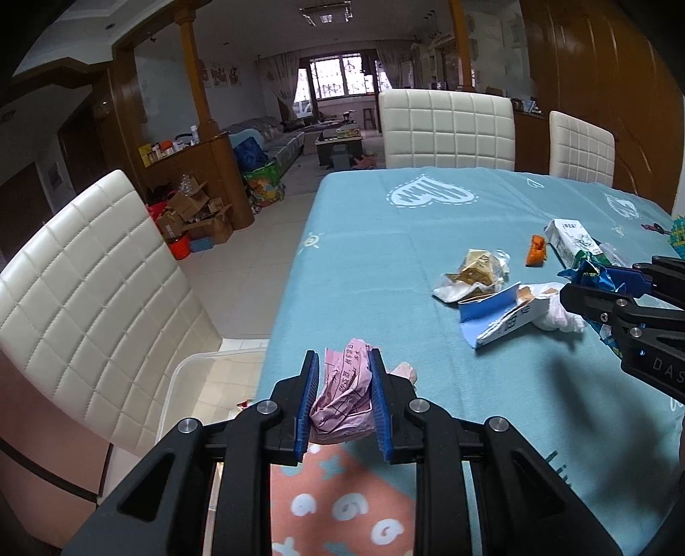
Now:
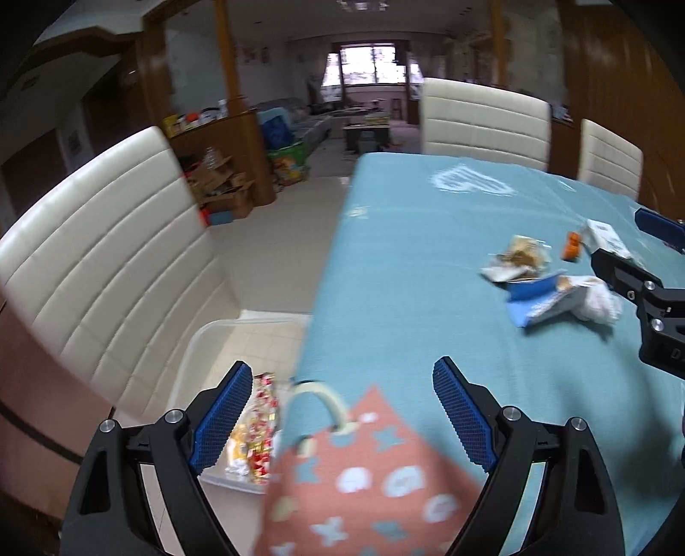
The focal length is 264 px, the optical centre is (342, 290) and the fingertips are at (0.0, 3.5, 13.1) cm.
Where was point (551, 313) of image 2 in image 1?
[506, 330]
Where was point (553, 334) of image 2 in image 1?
[511, 351]
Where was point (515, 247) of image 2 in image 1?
[469, 263]
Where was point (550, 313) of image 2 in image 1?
[505, 331]
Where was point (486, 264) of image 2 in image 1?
[438, 284]
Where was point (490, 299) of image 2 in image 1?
[441, 321]
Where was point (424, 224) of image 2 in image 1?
[376, 247]
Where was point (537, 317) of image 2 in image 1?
[489, 337]
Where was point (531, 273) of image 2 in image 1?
[483, 291]
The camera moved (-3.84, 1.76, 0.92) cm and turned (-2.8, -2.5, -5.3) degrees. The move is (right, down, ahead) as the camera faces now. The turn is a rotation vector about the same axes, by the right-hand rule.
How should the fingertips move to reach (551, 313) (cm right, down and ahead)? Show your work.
In image 1: (506, 330)
Lens distortion: too large to triangulate
Depth by eye ~ 17.1 cm
Right of the camera ~ 17.7 cm
Down from the camera ~ 1.9 cm
Offset = (right, down, depth) - fingertips = (17.7, 1.9, 17.1) - (0.0, 3.5, 13.1) = (17.7, -1.6, 4.0) cm
Between the fingers? no
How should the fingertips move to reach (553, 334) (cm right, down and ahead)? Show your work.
In image 1: (511, 351)
Lens distortion: too large to triangulate
Depth by eye ~ 17.4 cm
Right of the camera ~ 18.5 cm
Down from the camera ~ 3.9 cm
Offset = (right, down, depth) - fingertips = (18.5, 3.9, 17.4) - (0.0, 3.5, 13.1) = (18.5, 0.4, 4.3) cm
Between the fingers? no
